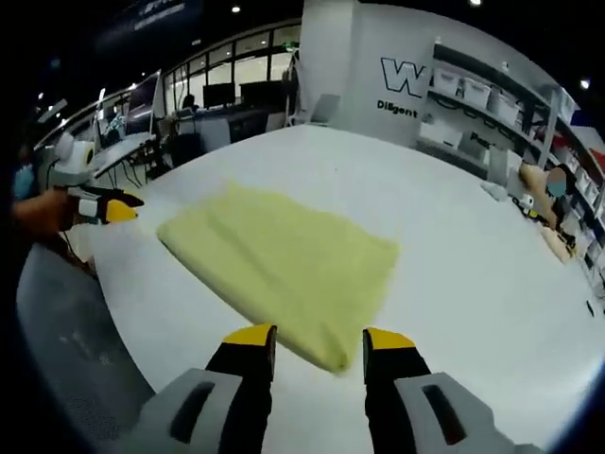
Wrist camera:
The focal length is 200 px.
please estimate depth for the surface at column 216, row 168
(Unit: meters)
about 0.51 m
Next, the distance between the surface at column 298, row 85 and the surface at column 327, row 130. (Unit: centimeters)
about 174 cm
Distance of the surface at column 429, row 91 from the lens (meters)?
about 1.29 m
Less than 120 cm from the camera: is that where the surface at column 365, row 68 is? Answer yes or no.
no
